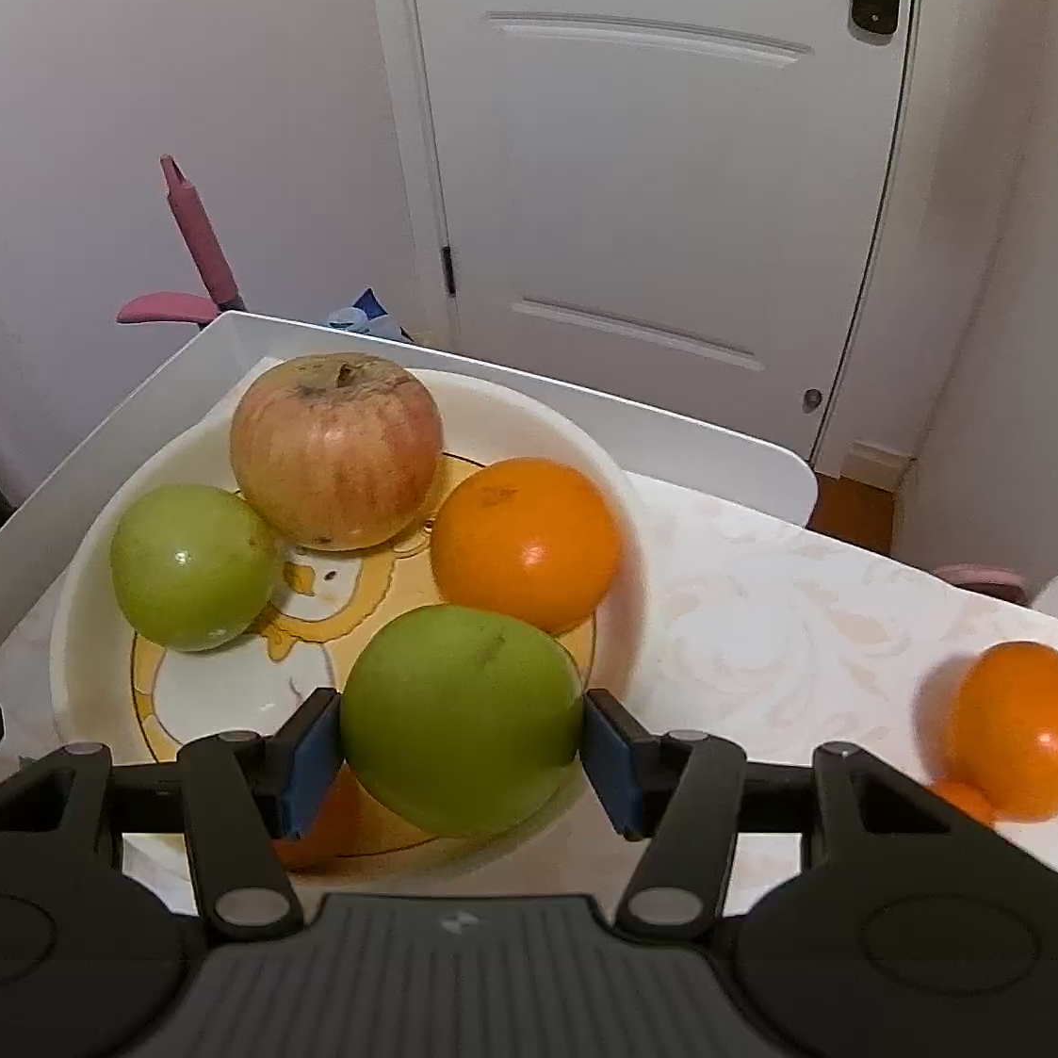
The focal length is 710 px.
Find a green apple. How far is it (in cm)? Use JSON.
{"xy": [459, 704], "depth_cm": 11.8}
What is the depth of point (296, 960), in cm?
4.9
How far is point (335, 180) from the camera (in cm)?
102.0
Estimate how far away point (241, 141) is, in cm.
81.8
